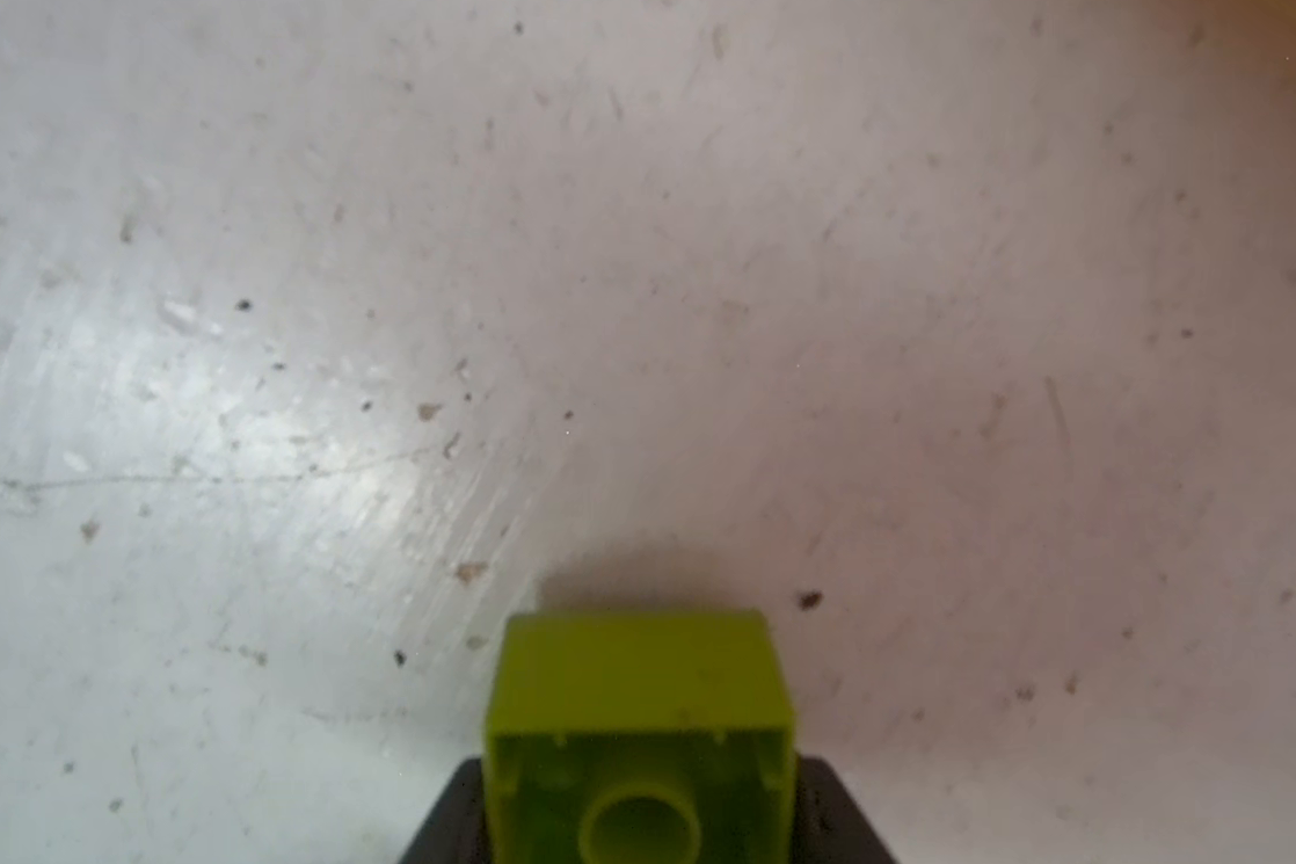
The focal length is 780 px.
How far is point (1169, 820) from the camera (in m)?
0.111
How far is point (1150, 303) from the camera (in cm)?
9.1
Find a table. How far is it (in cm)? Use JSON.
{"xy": [285, 150], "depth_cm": 8.5}
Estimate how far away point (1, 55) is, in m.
0.082
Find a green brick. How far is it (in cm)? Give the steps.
Pixel: (636, 691)
Edge pixels: (490, 835), (788, 835)
Size in the image = 788 - 490 = 298 px
True size ~ 3.2 cm
Depth = focal length * true size / size in the image = 780 * 3.2 / 298 = 8.4 cm
